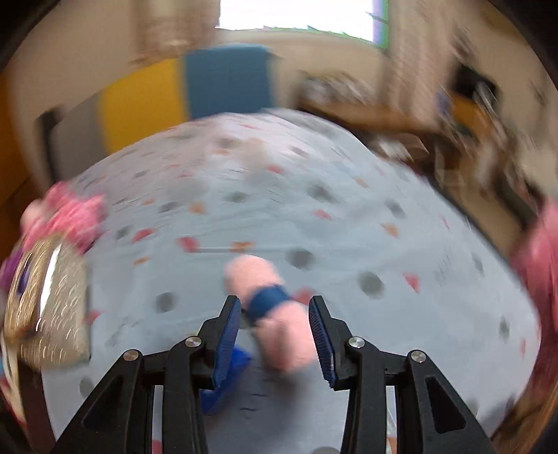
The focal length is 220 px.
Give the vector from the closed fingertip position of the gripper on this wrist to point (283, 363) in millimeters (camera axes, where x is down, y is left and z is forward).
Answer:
(67, -7, 37)

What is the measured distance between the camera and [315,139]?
20.68 inches

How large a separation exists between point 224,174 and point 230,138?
12.8 centimetres

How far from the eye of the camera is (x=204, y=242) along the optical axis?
0.301 meters

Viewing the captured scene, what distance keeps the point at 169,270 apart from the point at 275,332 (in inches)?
6.99

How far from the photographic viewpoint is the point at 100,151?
65.7 centimetres

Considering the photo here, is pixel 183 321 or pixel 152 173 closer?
pixel 183 321

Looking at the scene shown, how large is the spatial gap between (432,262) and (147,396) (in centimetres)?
34.1

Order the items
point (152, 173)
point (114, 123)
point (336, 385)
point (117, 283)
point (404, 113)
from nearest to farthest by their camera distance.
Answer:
1. point (336, 385)
2. point (117, 283)
3. point (152, 173)
4. point (114, 123)
5. point (404, 113)

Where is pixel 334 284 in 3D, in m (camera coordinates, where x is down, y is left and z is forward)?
(0.048, -0.071, 0.243)

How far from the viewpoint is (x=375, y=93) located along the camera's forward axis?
1.054 metres

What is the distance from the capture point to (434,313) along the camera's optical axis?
0.649 ft

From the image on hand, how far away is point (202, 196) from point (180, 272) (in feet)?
0.492

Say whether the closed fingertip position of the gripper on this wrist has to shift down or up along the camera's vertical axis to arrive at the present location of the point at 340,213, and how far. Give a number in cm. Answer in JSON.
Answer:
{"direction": "up", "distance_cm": 8.5}

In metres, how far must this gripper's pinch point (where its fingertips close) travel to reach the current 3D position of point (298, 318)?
0.061

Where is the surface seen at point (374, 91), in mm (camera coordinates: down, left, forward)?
(-1014, -669, 1043)

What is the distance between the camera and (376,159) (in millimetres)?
475

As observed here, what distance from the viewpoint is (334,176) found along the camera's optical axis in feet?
1.289

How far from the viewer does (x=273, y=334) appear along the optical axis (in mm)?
177

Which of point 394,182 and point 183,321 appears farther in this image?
point 394,182

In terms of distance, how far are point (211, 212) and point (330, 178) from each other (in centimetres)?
22.8

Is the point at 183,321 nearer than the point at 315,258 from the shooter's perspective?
Yes

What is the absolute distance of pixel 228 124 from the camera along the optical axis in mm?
518

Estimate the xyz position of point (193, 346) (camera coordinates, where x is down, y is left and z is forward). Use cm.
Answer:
(4.0, 3.1, 7.2)

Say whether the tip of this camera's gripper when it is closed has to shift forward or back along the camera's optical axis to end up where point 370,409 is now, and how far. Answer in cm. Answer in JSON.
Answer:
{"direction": "back", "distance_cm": 8.6}

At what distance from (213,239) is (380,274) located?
23.4cm

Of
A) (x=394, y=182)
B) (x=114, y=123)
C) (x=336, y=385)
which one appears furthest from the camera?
(x=114, y=123)
